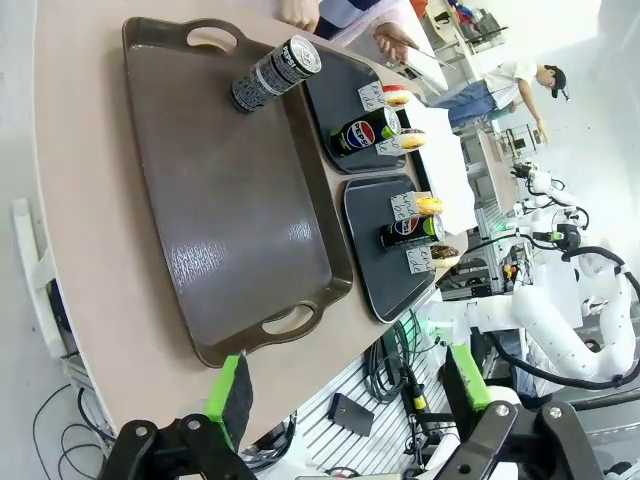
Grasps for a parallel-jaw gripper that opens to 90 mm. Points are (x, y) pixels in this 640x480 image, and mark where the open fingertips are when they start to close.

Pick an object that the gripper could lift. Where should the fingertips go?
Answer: [[270, 41], [304, 90]]

